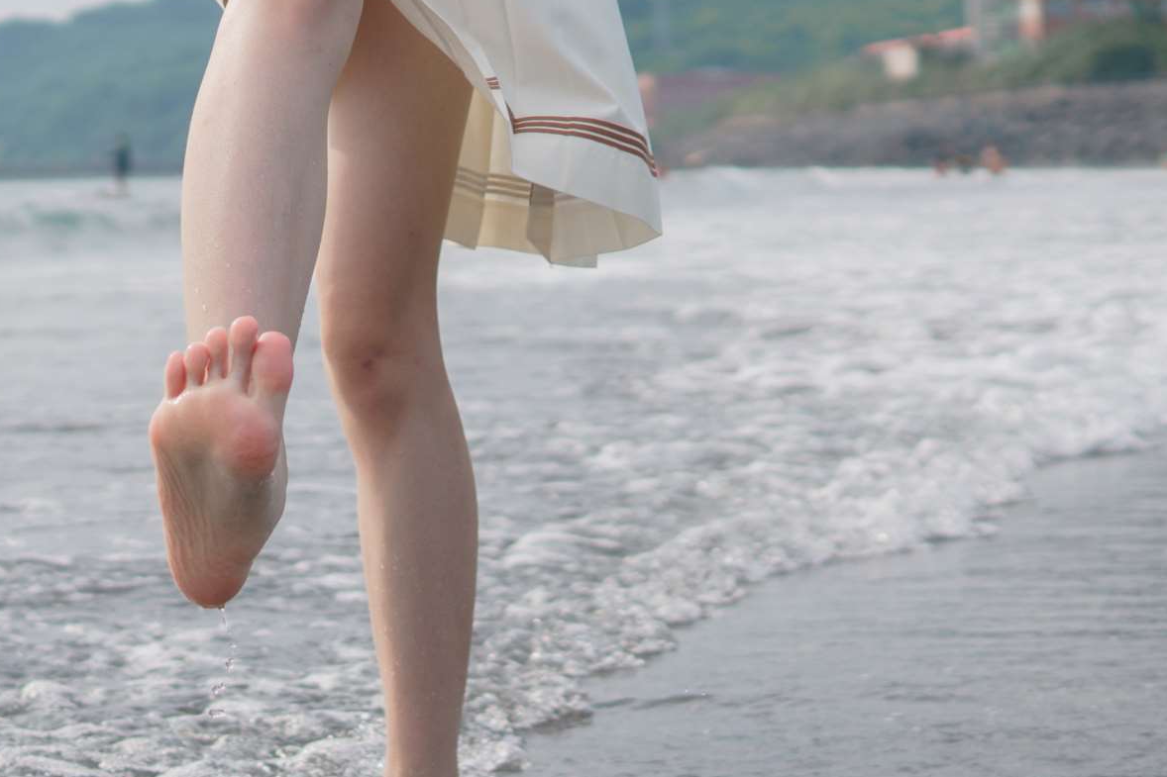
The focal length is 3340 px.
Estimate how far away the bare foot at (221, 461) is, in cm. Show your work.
Endpoints: (234, 320), (215, 608)
True size ≈ 19.6 cm
Apparent size = √((234 - 215)² + (608 - 320)²) = 289 px
Distance = focal length × true size / apparent size = 3340 × 19.6 / 289 = 226.5 cm
